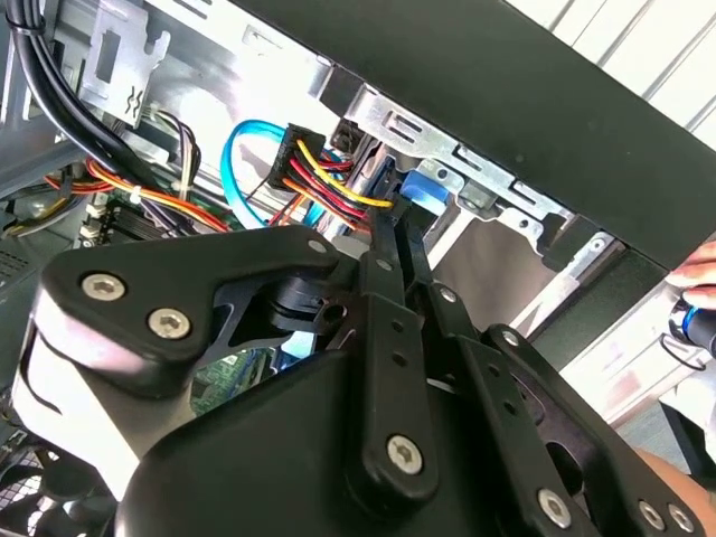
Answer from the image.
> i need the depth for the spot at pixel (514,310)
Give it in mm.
180
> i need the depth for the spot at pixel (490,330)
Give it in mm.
120
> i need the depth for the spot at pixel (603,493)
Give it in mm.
86
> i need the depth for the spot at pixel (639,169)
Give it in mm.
131
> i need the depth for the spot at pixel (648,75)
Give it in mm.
277
